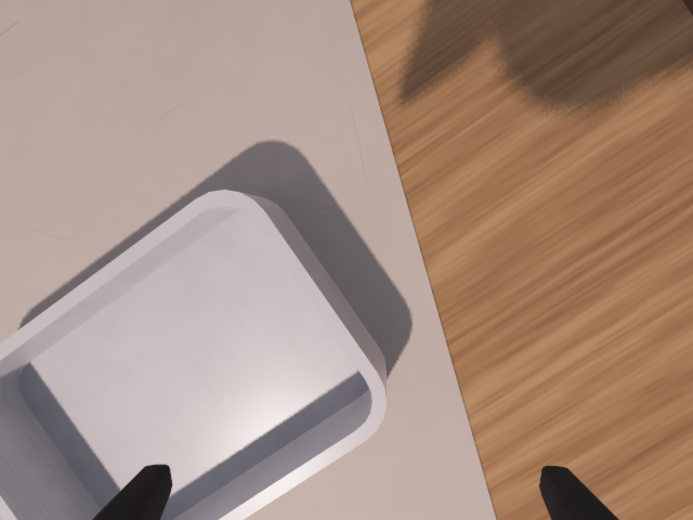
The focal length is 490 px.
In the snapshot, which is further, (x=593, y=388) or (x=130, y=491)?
(x=593, y=388)

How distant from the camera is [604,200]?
27.4cm

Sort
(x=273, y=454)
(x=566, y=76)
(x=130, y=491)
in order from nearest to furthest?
(x=130, y=491) → (x=566, y=76) → (x=273, y=454)

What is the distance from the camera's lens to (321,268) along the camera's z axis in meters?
0.278

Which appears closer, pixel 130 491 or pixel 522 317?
pixel 130 491

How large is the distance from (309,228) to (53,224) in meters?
0.157

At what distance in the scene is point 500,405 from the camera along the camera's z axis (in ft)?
0.941

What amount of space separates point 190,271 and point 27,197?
0.365ft

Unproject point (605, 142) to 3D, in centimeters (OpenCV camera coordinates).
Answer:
(14.4, -6.5, 27.2)

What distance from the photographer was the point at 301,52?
0.280 m

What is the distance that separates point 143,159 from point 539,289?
24.4cm

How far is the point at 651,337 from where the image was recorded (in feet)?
0.910

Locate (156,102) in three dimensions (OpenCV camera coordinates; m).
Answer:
(-0.112, -0.093, 0.289)

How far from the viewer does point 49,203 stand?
29.8 centimetres

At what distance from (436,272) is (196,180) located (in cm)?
15.1

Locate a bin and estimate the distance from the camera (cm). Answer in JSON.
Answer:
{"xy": [188, 373], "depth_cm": 29.6}

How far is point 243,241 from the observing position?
287 millimetres

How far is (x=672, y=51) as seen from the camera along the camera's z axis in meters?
0.266
